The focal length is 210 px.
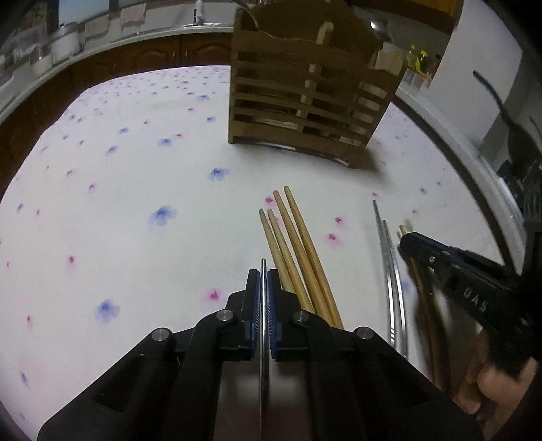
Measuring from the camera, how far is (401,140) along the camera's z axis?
0.287 meters

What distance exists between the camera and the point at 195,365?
50 millimetres

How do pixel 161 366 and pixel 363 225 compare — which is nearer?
pixel 161 366

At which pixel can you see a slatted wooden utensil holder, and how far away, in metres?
(311,92), 0.149 metres

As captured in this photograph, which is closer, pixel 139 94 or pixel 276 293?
pixel 276 293

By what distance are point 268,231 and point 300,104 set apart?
114mm

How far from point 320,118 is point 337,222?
97 millimetres

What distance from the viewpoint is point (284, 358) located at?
0.200ft

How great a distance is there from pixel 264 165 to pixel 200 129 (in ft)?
0.289

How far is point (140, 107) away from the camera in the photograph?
0.227 metres

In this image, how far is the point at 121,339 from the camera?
91mm

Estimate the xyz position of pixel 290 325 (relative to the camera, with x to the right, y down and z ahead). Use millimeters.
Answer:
(11, 38, 71)

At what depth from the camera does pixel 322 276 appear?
13.4 cm

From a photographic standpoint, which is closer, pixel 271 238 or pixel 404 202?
pixel 271 238

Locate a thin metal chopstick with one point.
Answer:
[263, 268]

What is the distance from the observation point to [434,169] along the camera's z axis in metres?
0.263

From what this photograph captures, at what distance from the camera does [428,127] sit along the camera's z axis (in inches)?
14.44

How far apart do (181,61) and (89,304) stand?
1195mm

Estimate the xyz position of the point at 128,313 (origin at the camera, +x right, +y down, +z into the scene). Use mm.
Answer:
(-82, 56, 102)

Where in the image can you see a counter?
(100,47)
